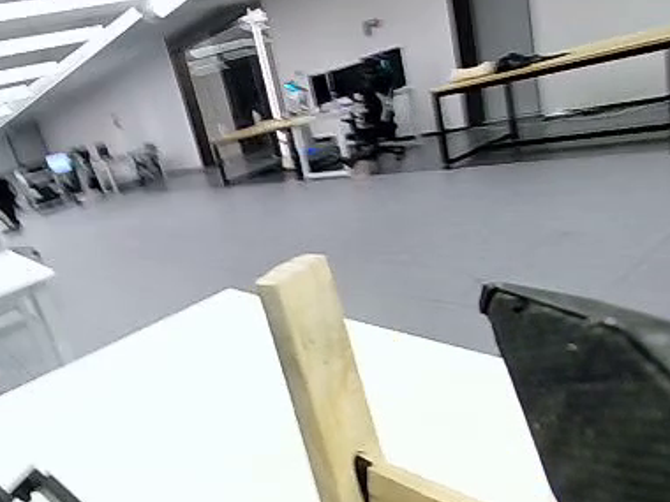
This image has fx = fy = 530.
Q1. Compare the depth of the spot at pixel (649, 462) and the spot at pixel (231, 499). Which is farther?
Options: the spot at pixel (649, 462) | the spot at pixel (231, 499)
A1. the spot at pixel (231, 499)

Q2. Is the spot at pixel (545, 370) or is the spot at pixel (409, 398) the farther one from the camera?
Options: the spot at pixel (409, 398) | the spot at pixel (545, 370)
A2. the spot at pixel (409, 398)

Q3. Can you tell how much farther the camera is from the spot at pixel (13, 418) than from the spot at pixel (369, 488)?
Options: 32.2 centimeters | 68.2 centimeters | 46.9 centimeters
A3. 46.9 centimeters

Q4. Estimate the distance from the camera to the spot at pixel (92, 407).
Options: 64.2 centimeters | 108.8 centimeters | 184.3 centimeters
A4. 64.2 centimeters

